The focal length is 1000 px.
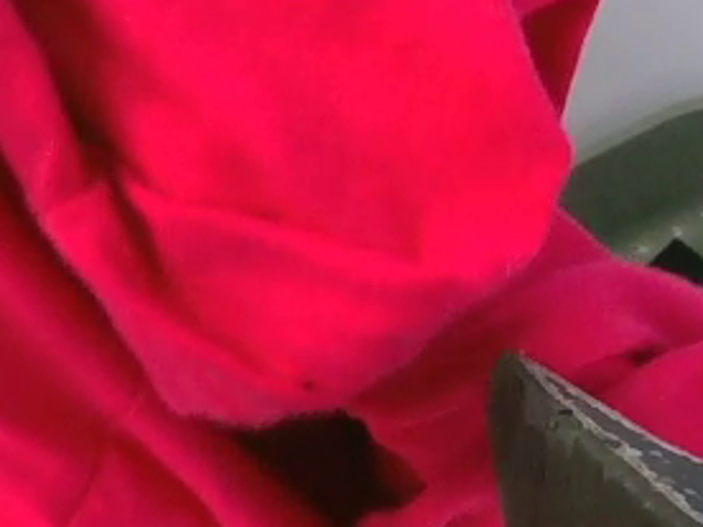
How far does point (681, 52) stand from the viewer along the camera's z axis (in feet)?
1.598

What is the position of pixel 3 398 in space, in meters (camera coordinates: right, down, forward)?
(-0.060, 0.023, 0.168)

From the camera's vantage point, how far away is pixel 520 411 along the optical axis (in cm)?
13.7

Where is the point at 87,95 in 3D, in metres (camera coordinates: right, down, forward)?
(-0.038, -0.024, 0.139)

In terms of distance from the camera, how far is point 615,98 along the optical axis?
50.0 cm

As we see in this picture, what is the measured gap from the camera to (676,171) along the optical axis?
48.7 centimetres

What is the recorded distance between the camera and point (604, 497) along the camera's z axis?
106 millimetres

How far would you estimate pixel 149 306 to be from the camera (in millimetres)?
142

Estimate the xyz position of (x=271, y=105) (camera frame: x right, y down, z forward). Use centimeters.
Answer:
(-1.1, -2.1, 13.4)

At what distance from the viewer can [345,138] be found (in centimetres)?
13.5

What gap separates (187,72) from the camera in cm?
13.4

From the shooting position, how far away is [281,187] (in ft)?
0.446
